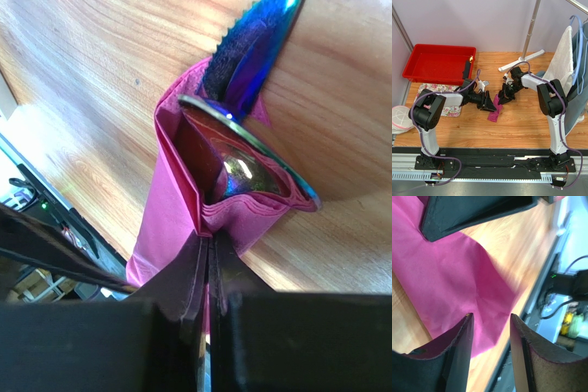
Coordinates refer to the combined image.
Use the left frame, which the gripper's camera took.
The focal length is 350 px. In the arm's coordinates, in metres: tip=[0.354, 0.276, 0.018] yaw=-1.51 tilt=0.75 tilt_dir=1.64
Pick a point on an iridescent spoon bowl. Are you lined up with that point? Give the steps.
Iridescent spoon bowl: pixel (241, 167)
Where the gripper would land if lowered straight down: (218, 224)
Offset right in the picture ≈ 0.016 m
Offset up in the picture ≈ 0.052 m
Picture right, in the arm's axes = (cos(yaw), sin(yaw)) = (cos(-1.51), sin(-1.51)) = (0.061, -0.998)
Picture up, in the arm's axes = (-sin(yaw), cos(yaw)) = (0.998, 0.061)
Move = offset right · picture right + offset up · picture up = 0.016 · (0.061, -0.998) + 0.052 · (0.998, 0.061) = (0.053, -0.013) m
Target = tip + move = (0.354, 0.276) + (0.053, -0.013) = (0.407, 0.263) m
Length of the move = √(0.053² + (-0.013)²) = 0.055 m
Lined up (within 0.02 m)? 0.055 ≥ 0.02, so no
